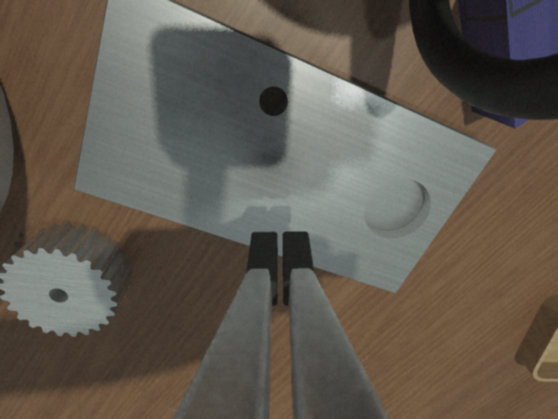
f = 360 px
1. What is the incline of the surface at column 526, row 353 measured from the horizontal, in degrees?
90
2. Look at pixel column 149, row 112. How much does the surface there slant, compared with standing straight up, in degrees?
90
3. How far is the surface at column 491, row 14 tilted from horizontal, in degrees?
90
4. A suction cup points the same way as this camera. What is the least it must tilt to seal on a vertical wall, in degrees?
63
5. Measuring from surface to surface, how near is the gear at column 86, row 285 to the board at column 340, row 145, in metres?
0.023
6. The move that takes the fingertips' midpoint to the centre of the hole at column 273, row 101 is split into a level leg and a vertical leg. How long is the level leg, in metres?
0.036
